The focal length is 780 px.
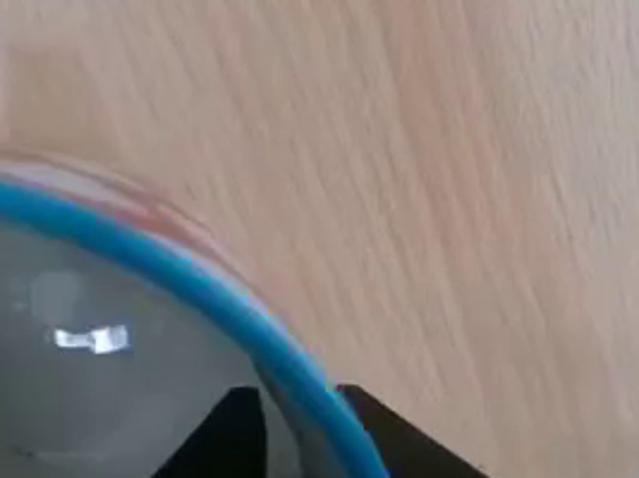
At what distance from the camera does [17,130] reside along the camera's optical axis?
0.151 m

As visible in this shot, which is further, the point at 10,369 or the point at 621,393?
the point at 621,393

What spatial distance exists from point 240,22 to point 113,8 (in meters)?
0.025

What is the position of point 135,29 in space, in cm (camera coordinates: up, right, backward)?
(4.1, -3.6, -15.2)

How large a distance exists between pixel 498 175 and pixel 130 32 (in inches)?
3.23

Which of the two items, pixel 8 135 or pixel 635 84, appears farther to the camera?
pixel 635 84

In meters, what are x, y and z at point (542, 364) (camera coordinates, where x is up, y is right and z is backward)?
(-0.029, 0.050, -0.182)

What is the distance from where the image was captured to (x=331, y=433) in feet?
0.242

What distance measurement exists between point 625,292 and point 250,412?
0.119 meters

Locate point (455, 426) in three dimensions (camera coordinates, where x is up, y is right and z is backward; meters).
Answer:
(-0.043, 0.031, -0.181)

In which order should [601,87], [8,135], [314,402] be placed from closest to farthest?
[314,402] < [8,135] < [601,87]

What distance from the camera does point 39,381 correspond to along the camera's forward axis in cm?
15.3

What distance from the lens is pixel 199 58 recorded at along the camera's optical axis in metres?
0.155

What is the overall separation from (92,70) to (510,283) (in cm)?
10.0

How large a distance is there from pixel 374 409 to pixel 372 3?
3.64 inches

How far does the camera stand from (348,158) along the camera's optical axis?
165mm

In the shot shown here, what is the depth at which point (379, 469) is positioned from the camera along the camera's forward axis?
75mm

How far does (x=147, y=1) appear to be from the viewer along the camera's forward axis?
0.496ft

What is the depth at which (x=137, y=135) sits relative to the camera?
0.155 metres

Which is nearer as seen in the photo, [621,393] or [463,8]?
[463,8]

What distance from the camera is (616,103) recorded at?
17.4 centimetres

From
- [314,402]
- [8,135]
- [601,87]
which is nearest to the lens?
[314,402]

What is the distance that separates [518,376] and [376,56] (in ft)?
0.258
